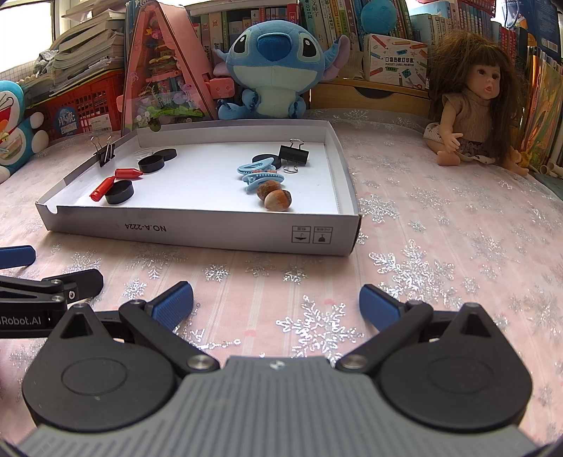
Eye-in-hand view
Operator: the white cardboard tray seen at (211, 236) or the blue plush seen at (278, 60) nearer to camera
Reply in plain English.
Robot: The white cardboard tray, I think.
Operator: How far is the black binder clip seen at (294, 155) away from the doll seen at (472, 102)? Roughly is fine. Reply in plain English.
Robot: I'd say 0.32 m.
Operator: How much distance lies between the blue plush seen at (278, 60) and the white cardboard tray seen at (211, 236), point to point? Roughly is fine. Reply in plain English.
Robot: Around 0.27 m, point to point.
